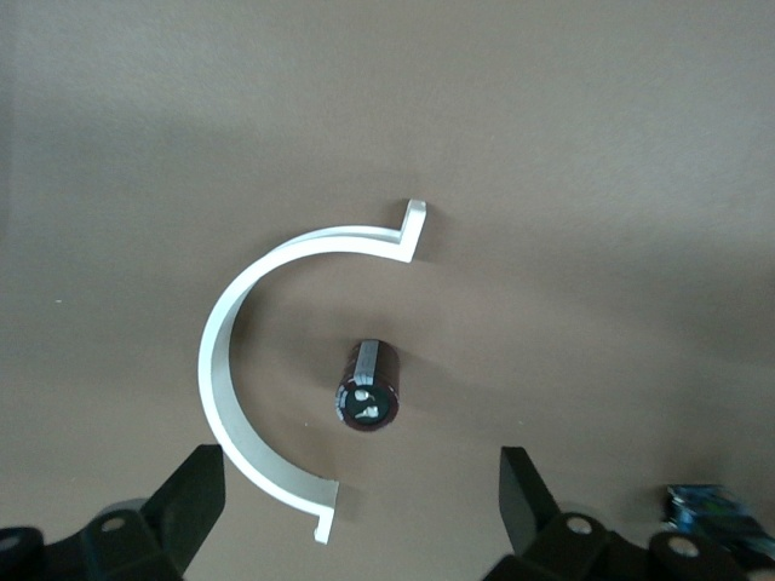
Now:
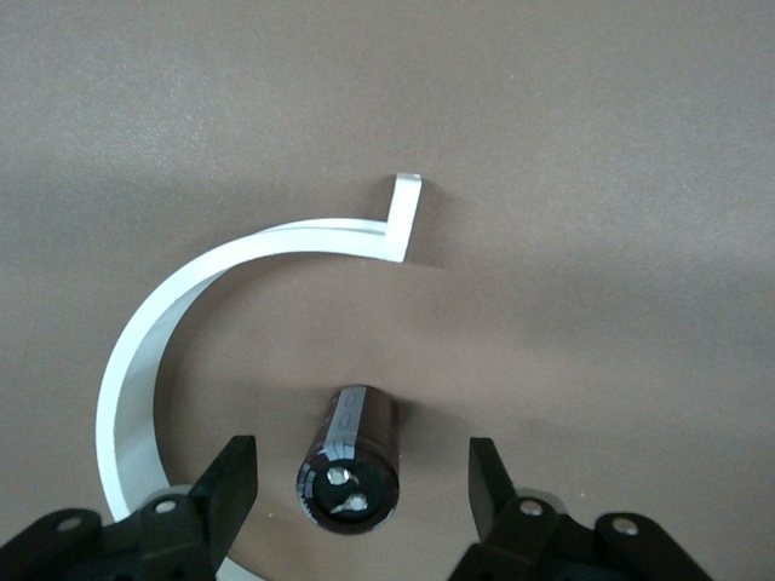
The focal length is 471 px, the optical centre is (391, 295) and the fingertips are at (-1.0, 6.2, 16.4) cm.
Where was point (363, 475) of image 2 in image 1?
[377, 395]
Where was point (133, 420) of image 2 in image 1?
[219, 355]
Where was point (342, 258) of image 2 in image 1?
[366, 253]
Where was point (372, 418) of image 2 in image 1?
[383, 361]
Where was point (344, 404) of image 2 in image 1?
[364, 351]
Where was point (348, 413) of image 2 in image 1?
[367, 357]
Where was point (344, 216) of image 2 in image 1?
[369, 224]
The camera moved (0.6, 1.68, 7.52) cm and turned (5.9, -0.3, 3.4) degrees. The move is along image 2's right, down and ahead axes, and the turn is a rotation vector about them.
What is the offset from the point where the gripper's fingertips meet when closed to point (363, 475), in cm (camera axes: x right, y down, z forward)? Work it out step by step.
In image 1: (377, 395)
Lens distortion: small
Corrected for the turn = (377, 395) rotated by (-5.9, 0.3, -3.4) degrees = (387, 448)
Shift in y = 448 - 475 = -27 px
Pixels from centre = 448 - 295 = 153 px
Depth = (focal length * move down - pixels from centre * move ahead) / shift = (471 * 1.68 - 153 * 7.52) / (-27) = (791.28 - 1150.56) / (-27) = -359.28 / (-27) = 13.3 cm
Right of the camera = (x - centre x) * depth / focal length = (363 - 391) * 13.3 / 471 = -0.8 cm
Down from the camera = (y - centre y) * depth / focal length = (475 - 295) * 13.3 / 471 = 5.1 cm
From the fingertips = (right, down, depth) - fingertips = (-0.8, 5.1, 13.3) - (-1.0, 6.2, 16.4) = (0.2, -1.1, -3.1) cm
Between the fingers? maybe
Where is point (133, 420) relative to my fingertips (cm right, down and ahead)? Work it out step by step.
In image 1: (219, 355)
Lens distortion: small
Corrected for the turn = (219, 355) rotated by (-5.9, 0.3, -3.4) degrees = (224, 415)
Shift in x = 224 - 133 = 91 px
Pixels from centre = 224 - 391 = -167 px
Depth = (focal length * move right - pixels from centre * move ahead) / shift = (471 * 0.6 - (-167) * 7.52) / 91 = (282.6 - (-1255.84)) / 91 = 1538.44 / 91 = 16.9 cm
Right of the camera = (x - centre x) * depth / focal length = (133 - 391) * 16.9 / 471 = -9.3 cm
Down from the camera = (y - centre y) * depth / focal length = (420 - 295) * 16.9 / 471 = 4.5 cm
From the fingertips = (right, down, depth) - fingertips = (-9.3, 4.5, 16.9) - (-1.0, 6.2, 16.4) = (-8.3, -1.7, 0.5) cm
Between the fingers? no
